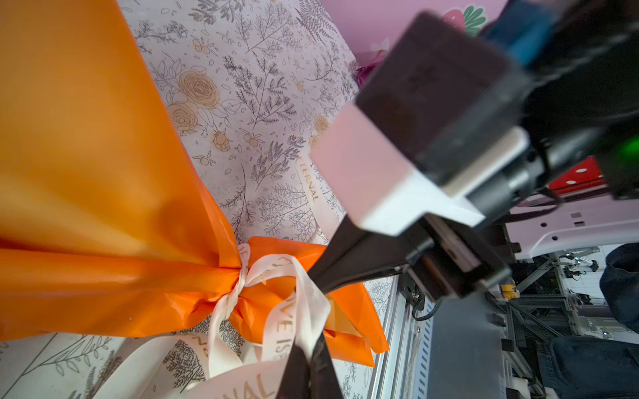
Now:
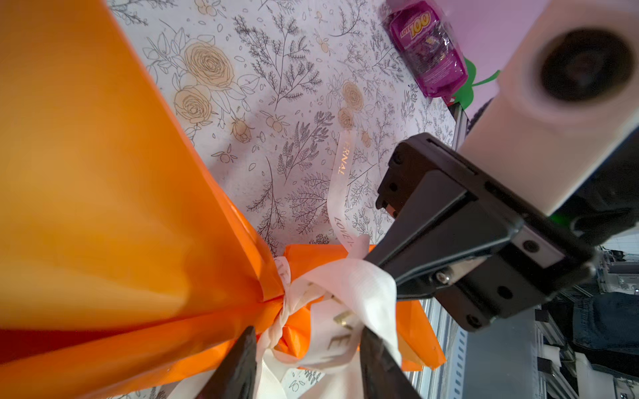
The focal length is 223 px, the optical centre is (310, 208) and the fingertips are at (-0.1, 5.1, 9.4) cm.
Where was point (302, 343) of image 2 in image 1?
[256, 318]
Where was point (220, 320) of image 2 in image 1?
[176, 271]
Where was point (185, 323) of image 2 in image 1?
[141, 263]
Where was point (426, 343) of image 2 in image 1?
[373, 333]
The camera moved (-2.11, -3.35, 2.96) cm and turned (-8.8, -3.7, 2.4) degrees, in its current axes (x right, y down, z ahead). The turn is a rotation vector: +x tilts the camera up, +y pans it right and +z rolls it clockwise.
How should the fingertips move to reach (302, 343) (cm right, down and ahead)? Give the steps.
In image 1: (256, 318)
Lens distortion: small
Corrected for the turn = (256, 318) rotated by (8.8, 3.7, -2.4) degrees = (277, 279)
Parallax in y = 279 - 343 = -64 px
Pixels from centre = 279 - 208 = 71 px
Depth = (focal length * move down - pixels from centre * move ahead) / parallax = (223 * (-3.35) - 71 * 2.96) / (-64) = (-747.05 - 210.16) / (-64) = -957.21 / (-64) = 15.0 cm
Right of the camera ~ -0.5 cm
Down from the camera ~ 8.5 cm
Offset = (right, down, depth) - fingertips = (-0.5, 8.5, 15.0) - (-0.1, 5.1, 9.4) = (-0.4, 3.4, 5.6) cm
Between the fingers? no
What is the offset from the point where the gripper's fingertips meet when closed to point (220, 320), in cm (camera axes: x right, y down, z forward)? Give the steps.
In image 1: (176, 271)
Lens distortion: small
Corrected for the turn = (176, 271) rotated by (8.8, 3.7, -2.4) degrees = (201, 239)
Parallax in y = 239 - 320 = -81 px
Pixels from centre = 239 - 208 = 31 px
Depth = (focal length * move down - pixels from centre * move ahead) / parallax = (223 * (-3.35) - 31 * 2.96) / (-81) = (-747.05 - 91.76) / (-81) = -838.81 / (-81) = 10.4 cm
Right of the camera ~ -4.2 cm
Down from the camera ~ 4.8 cm
Offset = (right, down, depth) - fingertips = (-4.2, 4.8, 10.4) - (-0.1, 5.1, 9.4) = (-4.1, -0.3, 1.0) cm
Between the fingers? maybe
